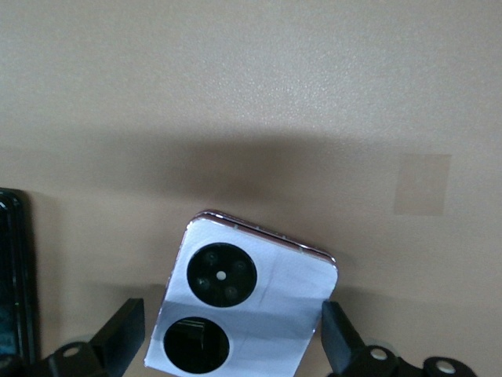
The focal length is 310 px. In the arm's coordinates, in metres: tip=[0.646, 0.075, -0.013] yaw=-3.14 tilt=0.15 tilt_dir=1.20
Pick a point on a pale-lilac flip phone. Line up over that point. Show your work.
Pale-lilac flip phone: at (252, 302)
Where the gripper would land: (234, 307)
Error right in the picture ≈ 0.011 m
Error up in the picture ≈ 0.016 m
Picture right, in the arm's axes = (cos(yaw), sin(yaw)) = (cos(-3.14), sin(-3.14)) = (-1.000, -0.002)
Picture up, in the arm's axes = (-sin(yaw), cos(yaw)) = (0.002, -1.000)
Move = error right × picture right + error up × picture up = 0.011 × (-1.000, -0.002) + 0.016 × (0.002, -1.000) = (-0.011, -0.016) m
Goal = tip + move = (0.646, 0.075) + (-0.011, -0.016) = (0.635, 0.059) m
Distance to move = √((-0.011)² + (-0.016)²) = 0.019 m
Lined up before the move (within 0.02 m)? 0.019 < 0.02, so yes
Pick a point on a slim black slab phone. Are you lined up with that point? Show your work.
Slim black slab phone: at (12, 275)
Where the gripper would land: (234, 307)
Error right in the picture ≈ -0.109 m
Error up in the picture ≈ 0.025 m
Picture right, in the arm's axes = (cos(yaw), sin(yaw)) = (cos(-3.14), sin(-3.14)) = (-1.000, -0.002)
Picture up, in the arm's axes = (-sin(yaw), cos(yaw)) = (0.002, -1.000)
Move = error right × picture right + error up × picture up = -0.109 × (-1.000, -0.002) + 0.025 × (0.002, -1.000) = (0.109, -0.025) m
Goal = tip + move = (0.646, 0.075) + (0.109, -0.025) = (0.755, 0.050) m
Distance to move = √(0.109² + (-0.025)²) = 0.112 m
Lined up (within 0.02 m)? 0.112 ≥ 0.02, so no
